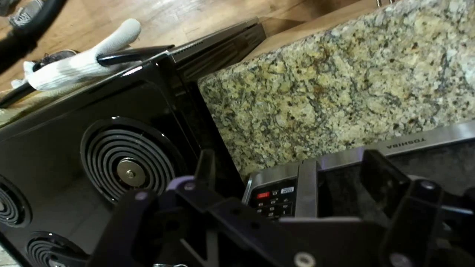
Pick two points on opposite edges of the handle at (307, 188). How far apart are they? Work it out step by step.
Real size ~ 2.6 cm
Edge pixels: (297, 188), (317, 188)
Size in the image = 317 - 297 = 20 px
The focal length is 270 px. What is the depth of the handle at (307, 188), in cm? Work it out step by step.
Depth = focal length * real size / size in the image = 270 * 2.6 / 20 = 35.1 cm
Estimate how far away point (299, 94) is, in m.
0.445
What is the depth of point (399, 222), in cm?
8.8
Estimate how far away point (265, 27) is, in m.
1.189
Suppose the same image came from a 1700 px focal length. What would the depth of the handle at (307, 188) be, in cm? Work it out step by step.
Depth = focal length * real size / size in the image = 1700 * 2.6 / 20 = 221.0 cm
